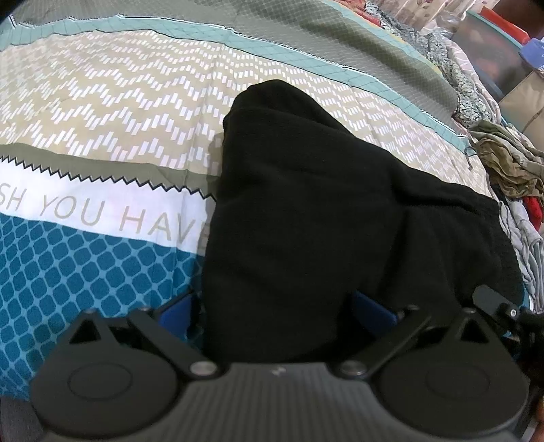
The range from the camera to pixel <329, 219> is 139mm.
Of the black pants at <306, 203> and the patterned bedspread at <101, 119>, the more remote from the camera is the patterned bedspread.
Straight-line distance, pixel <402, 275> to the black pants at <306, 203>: 76mm.
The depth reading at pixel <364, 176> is 155mm.
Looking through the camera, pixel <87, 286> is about 109mm away.
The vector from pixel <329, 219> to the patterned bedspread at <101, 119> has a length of 199mm.
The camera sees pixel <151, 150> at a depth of 167mm.
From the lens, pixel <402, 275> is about 143mm away.
